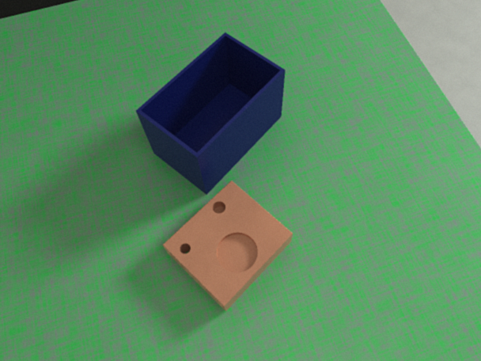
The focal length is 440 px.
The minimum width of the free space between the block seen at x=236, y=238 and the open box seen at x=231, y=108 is 16 millimeters.
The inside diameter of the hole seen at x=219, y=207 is 12 millimeters.
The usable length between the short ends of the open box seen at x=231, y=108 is 113 millimeters.
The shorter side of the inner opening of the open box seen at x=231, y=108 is 68 millimeters.
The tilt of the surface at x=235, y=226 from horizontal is 0°.
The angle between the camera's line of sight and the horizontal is 64°.
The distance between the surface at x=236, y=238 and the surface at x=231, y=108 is 153 millimeters.
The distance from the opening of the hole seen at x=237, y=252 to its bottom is 5 millimeters.
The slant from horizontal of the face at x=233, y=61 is 90°.
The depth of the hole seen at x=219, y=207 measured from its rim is 12 millimeters.
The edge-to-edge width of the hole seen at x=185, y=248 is 9 millimeters.
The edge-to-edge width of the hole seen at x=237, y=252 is 36 millimeters.
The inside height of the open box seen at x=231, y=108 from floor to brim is 73 millimeters.
